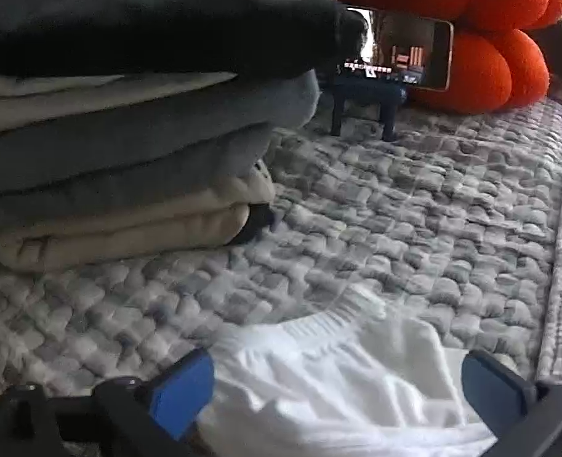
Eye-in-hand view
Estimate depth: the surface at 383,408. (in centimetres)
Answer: 16.6 centimetres, roughly.
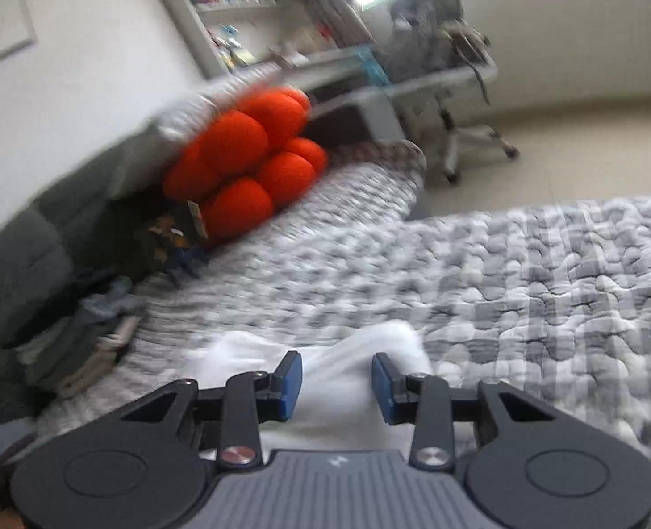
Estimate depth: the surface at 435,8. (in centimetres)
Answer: 112.8 centimetres, roughly.
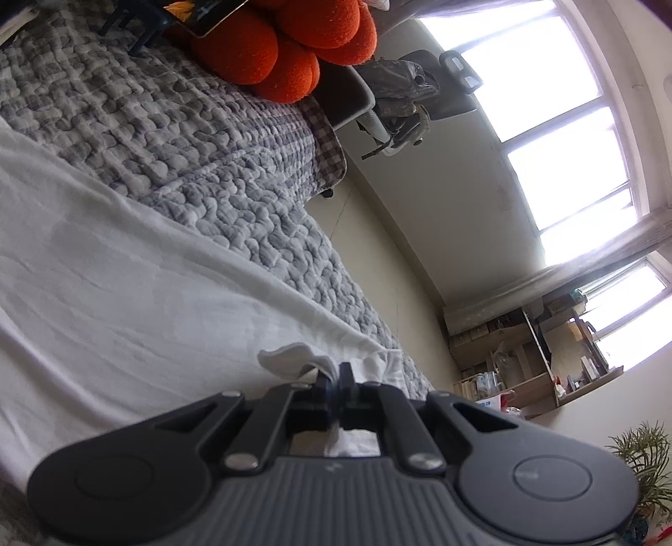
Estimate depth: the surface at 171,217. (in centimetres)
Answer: 17.3 centimetres, roughly.
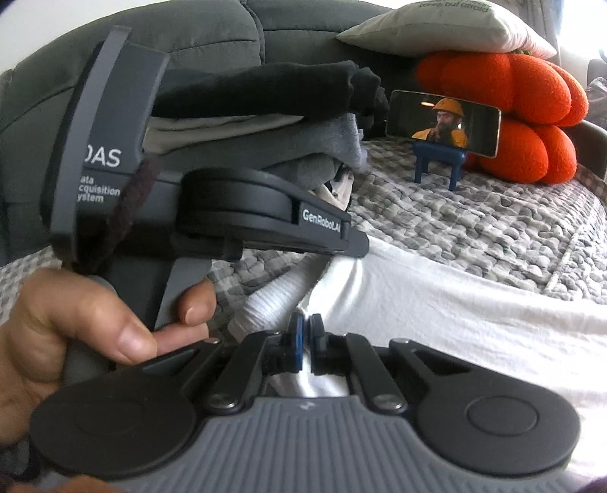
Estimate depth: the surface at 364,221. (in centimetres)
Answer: 29.8 centimetres, roughly.
